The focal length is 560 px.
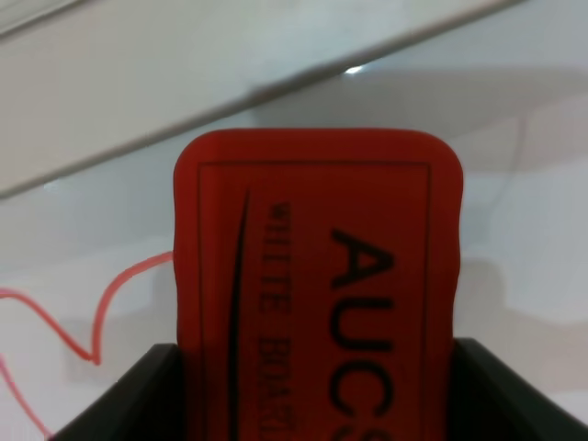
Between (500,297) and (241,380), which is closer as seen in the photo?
(241,380)

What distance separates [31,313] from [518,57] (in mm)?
155

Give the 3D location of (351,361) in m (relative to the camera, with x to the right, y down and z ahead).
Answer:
(0.011, 0.026, 0.101)

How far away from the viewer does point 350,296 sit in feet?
0.33

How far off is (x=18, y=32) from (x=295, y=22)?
0.243 ft

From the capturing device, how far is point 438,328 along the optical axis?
0.10 meters

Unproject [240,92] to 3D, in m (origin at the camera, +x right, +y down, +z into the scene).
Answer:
(-0.014, -0.034, 0.152)

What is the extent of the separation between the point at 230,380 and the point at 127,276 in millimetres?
73

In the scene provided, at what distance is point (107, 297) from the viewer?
16.5 cm

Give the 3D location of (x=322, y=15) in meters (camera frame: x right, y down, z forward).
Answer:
(0.008, -0.053, 0.147)

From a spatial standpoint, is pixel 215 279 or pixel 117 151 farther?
pixel 117 151

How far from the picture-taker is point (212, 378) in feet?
0.34

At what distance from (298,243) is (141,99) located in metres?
0.08

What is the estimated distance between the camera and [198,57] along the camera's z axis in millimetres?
150

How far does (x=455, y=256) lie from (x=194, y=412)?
0.06 m

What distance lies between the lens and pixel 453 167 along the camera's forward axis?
0.322 feet

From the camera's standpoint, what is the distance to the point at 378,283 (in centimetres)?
10.0

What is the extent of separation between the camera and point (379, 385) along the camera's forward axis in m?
0.10

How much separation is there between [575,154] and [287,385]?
104 mm

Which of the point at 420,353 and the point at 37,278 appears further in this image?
the point at 37,278

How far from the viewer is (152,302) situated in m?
0.16
